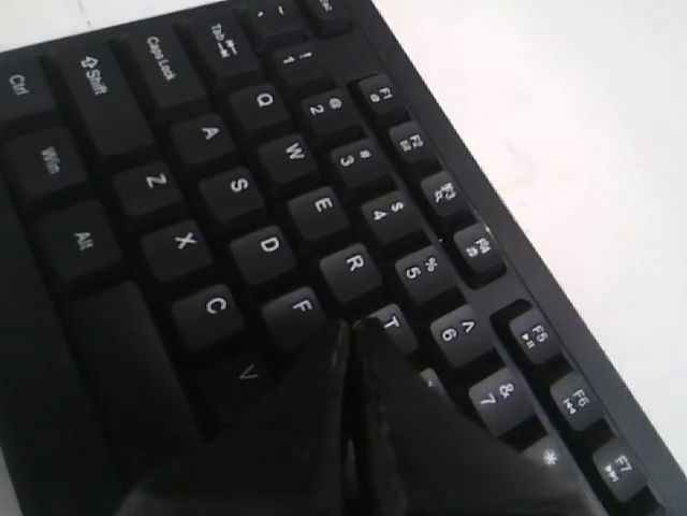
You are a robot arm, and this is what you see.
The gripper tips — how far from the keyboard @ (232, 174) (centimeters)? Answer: 6.4 centimetres
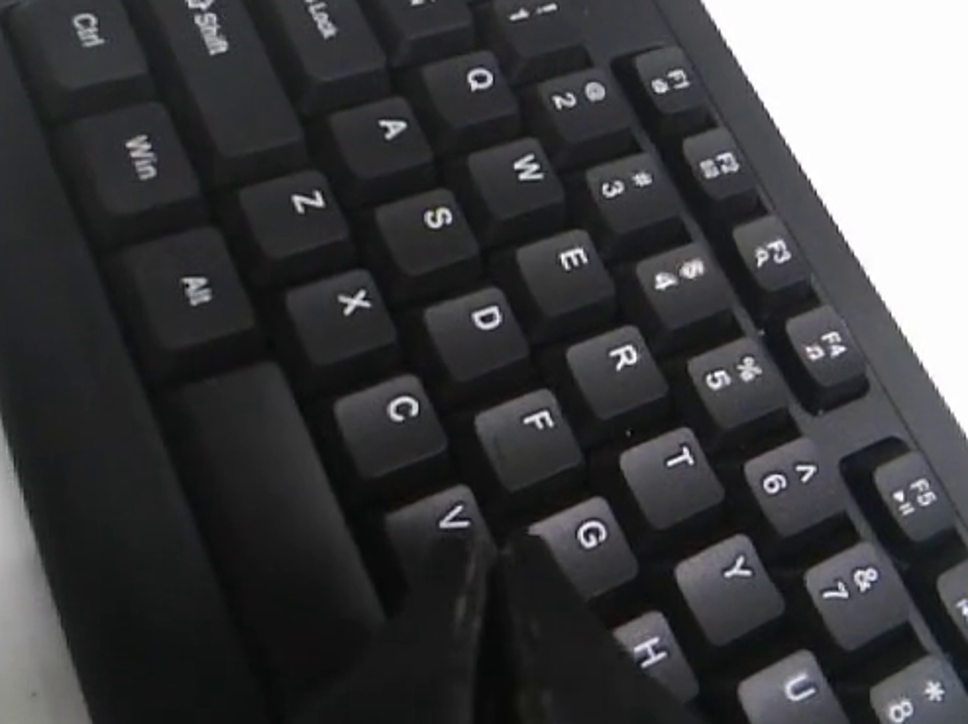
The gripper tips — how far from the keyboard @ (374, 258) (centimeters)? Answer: 6.7 centimetres
